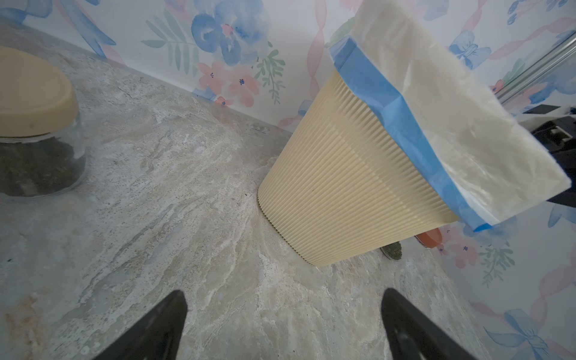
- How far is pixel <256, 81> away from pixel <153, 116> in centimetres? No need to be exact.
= 24
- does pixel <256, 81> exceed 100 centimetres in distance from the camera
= No
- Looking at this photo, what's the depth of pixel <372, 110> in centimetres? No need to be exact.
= 19
